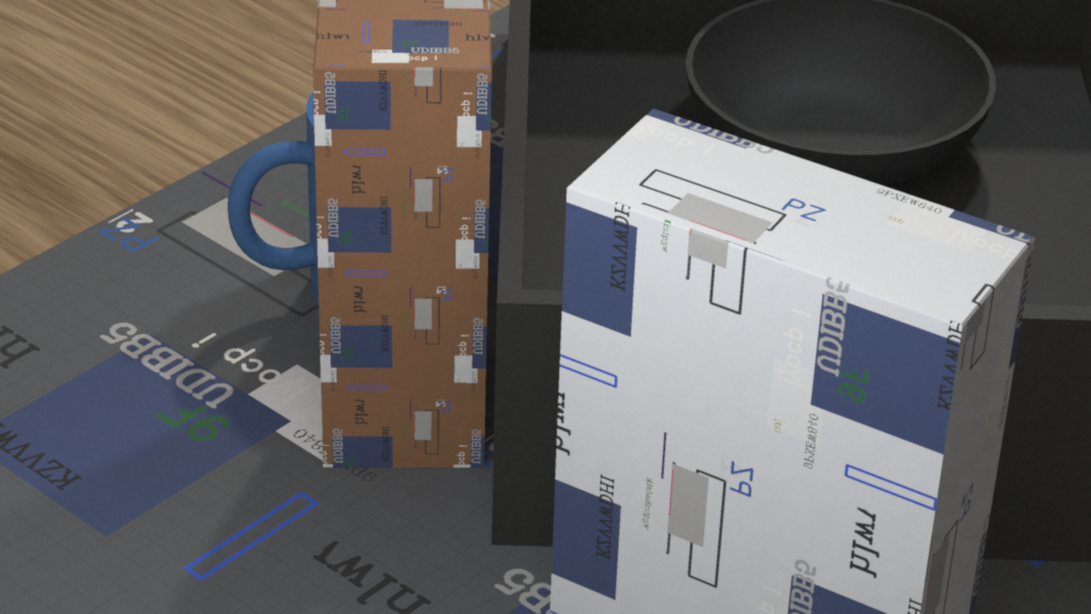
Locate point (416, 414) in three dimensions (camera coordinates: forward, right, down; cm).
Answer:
(111.4, -5.2, 4.4)

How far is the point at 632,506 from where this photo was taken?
0.976 m

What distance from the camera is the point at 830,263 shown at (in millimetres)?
883

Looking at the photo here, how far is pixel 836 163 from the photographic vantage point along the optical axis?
1254 millimetres

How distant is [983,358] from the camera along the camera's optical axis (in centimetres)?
89.3

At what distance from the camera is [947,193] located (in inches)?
51.28

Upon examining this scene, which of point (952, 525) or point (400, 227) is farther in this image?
point (400, 227)

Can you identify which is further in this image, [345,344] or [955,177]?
[955,177]

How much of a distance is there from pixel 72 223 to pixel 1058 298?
1280 millimetres

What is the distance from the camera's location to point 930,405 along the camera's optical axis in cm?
88.1

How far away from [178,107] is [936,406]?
1.698m

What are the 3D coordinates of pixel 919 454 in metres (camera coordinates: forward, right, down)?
(0.894, 0.122, 0.048)

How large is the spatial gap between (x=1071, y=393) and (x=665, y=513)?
7.10 inches

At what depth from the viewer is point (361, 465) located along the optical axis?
1.129 metres

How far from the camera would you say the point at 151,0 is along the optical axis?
2.653 metres

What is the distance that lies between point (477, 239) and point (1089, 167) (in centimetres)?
39.2

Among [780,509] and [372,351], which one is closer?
[780,509]
